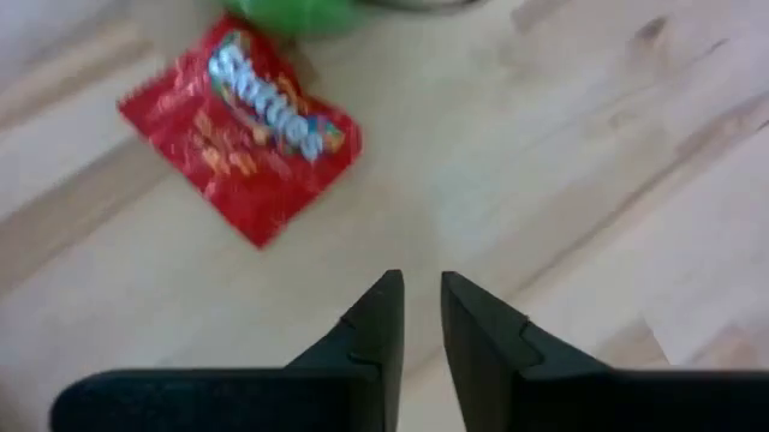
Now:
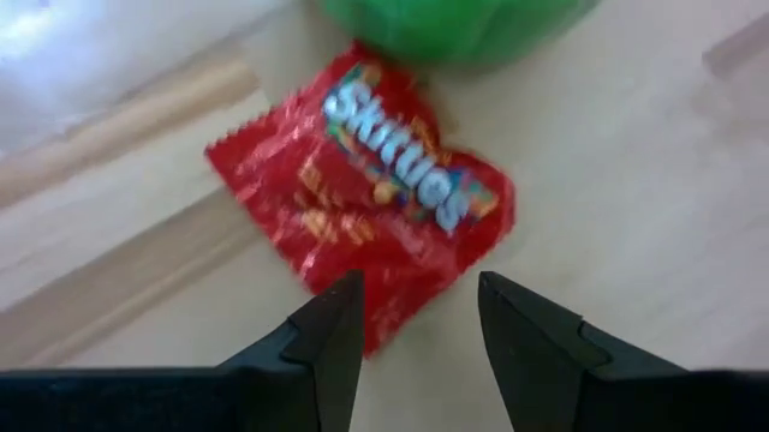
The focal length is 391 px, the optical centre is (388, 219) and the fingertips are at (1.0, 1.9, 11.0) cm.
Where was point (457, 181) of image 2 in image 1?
[313, 124]
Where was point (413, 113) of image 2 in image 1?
[278, 72]
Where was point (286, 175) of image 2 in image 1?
[185, 123]
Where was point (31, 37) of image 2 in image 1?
out of view
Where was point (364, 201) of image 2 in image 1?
[246, 141]
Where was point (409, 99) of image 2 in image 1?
[274, 60]
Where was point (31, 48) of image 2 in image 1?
out of view
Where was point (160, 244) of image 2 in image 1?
[93, 178]
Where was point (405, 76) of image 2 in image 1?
[270, 40]
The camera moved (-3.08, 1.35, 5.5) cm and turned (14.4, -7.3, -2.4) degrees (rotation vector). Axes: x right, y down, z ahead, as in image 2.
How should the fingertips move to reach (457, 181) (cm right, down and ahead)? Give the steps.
Same point in image 1: (313, 124)
Lens distortion: small
With the camera's turn undone = (313, 124) rotated by (-14.4, 7.3, 2.4) degrees = (367, 223)
Disparity in x = 367 − 457 = -90 px
Pixels from centre = 367 − 388 = -21 px
Depth = (focal length × move right − pixels from centre × move ahead) ÷ disparity = (391 × (-3.08) − (-21) × 5.5) ÷ (-90) = (-1204.28 − (-115.5)) ÷ (-90) = -1088.78 ÷ (-90) = 12.1 cm
Right of the camera = (x − centre x) × depth ÷ focal length = (457 − 388) × 12.1 ÷ 391 = 2.1 cm
Down from the camera = (y − centre y) × depth ÷ focal length = (181 − 219) × 12.1 ÷ 391 = -1.2 cm
Offset = (right, down, depth) − fingertips = (2.1, -1.2, 12.1) − (1.0, 1.9, 11.0) = (1.1, -3.1, 1.1) cm
Between the fingers? no
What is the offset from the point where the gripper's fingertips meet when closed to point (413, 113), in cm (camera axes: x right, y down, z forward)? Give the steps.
Same point in image 1: (278, 72)
Lens distortion: small
With the camera's turn undone = (278, 72) rotated by (-14.4, 7.3, 2.4) degrees = (339, 176)
Disparity in x = 339 − 413 = -74 px
Pixels from centre = 339 − 388 = -49 px
Depth = (focal length × move right − pixels from centre × move ahead) ÷ disparity = (391 × (-3.08) − (-49) × 5.5) ÷ (-74) = (-1204.28 − (-269.5)) ÷ (-74) = -934.78 ÷ (-74) = 12.6 cm
Right of the camera = (x − centre x) × depth ÷ focal length = (413 − 388) × 12.6 ÷ 391 = 0.8 cm
Down from the camera = (y − centre y) × depth ÷ focal length = (113 − 219) × 12.6 ÷ 391 = -3.4 cm
Offset = (right, down, depth) − fingertips = (0.8, -3.4, 12.6) − (1.0, 1.9, 11.0) = (-0.2, -5.3, 1.6) cm
Between the fingers? no
